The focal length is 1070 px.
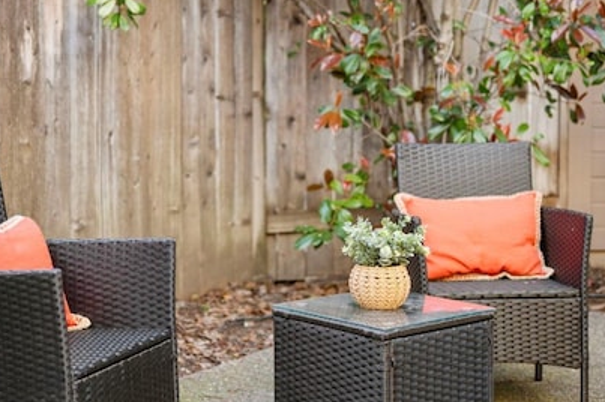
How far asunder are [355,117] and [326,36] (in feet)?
1.20

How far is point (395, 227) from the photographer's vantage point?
2.72 metres

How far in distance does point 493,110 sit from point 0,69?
2.38 m

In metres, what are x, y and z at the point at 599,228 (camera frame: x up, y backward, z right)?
(-0.14, -5.43, 1.50)

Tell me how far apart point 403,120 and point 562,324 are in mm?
1904

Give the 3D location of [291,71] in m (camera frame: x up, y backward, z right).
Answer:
(0.63, -5.15, -0.05)

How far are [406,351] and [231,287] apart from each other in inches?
101

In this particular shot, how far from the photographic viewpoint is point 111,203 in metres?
4.42

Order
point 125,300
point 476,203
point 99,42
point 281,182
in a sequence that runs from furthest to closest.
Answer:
point 281,182
point 99,42
point 476,203
point 125,300

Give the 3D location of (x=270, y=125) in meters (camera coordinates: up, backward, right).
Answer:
(0.37, -5.14, -0.15)

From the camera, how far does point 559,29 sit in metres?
4.39

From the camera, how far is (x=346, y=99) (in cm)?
520

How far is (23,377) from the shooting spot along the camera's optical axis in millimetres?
2332

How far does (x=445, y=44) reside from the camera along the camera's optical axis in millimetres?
4913

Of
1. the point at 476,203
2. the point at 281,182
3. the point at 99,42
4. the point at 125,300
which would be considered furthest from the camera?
the point at 281,182

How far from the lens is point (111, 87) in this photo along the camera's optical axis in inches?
173

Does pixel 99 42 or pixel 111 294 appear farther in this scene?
pixel 99 42

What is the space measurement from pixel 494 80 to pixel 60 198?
6.26 feet

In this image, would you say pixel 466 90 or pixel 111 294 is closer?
pixel 111 294

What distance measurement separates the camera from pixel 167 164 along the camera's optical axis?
15.4ft

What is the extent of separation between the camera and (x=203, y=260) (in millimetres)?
4907

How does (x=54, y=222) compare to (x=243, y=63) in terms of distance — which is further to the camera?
(x=243, y=63)

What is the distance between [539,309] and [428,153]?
31.1 inches
